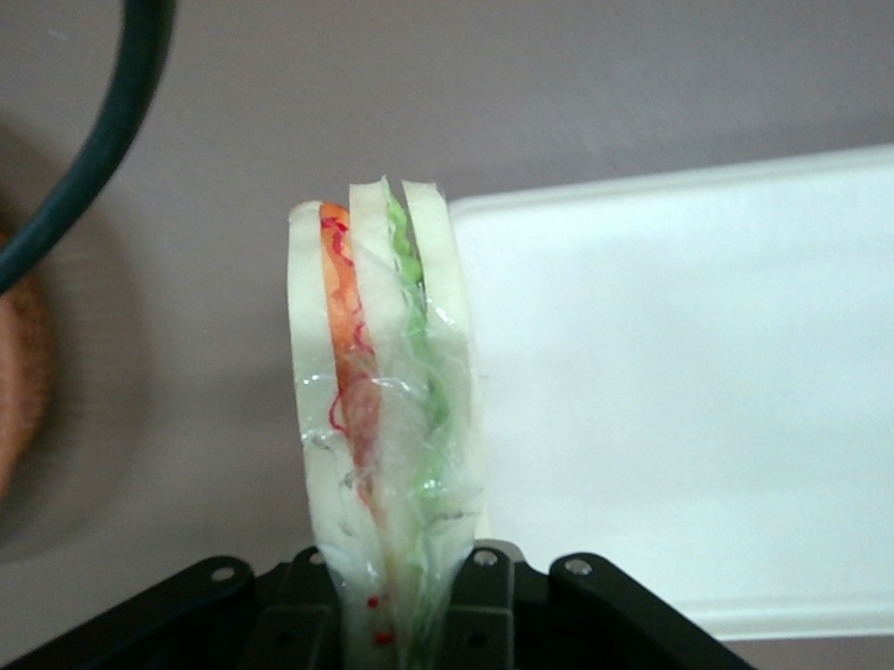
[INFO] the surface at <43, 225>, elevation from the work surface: 5.1 cm
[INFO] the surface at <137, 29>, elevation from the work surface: 4.2 cm
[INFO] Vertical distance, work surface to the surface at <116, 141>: 3.8 cm
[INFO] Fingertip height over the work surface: 15.3 cm
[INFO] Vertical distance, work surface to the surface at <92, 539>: 0.0 cm
